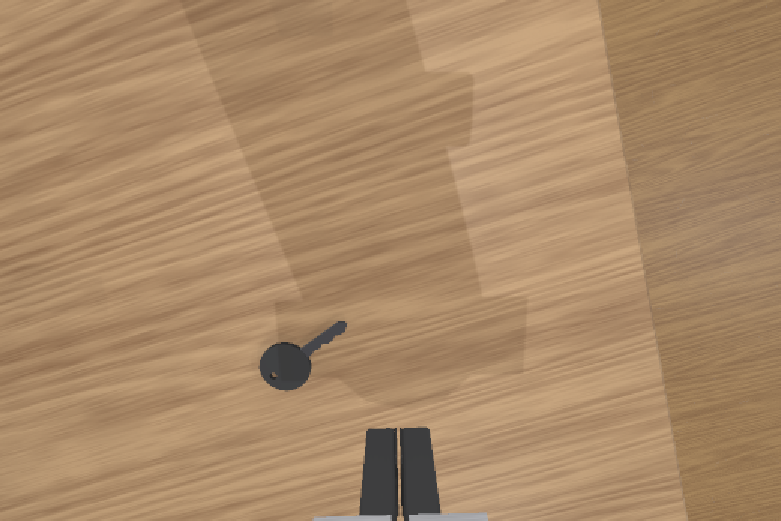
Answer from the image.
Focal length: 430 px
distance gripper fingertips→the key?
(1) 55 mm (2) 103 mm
2
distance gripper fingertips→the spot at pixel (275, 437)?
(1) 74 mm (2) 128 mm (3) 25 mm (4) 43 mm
2
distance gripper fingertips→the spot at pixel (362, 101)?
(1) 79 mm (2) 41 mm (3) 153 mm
3
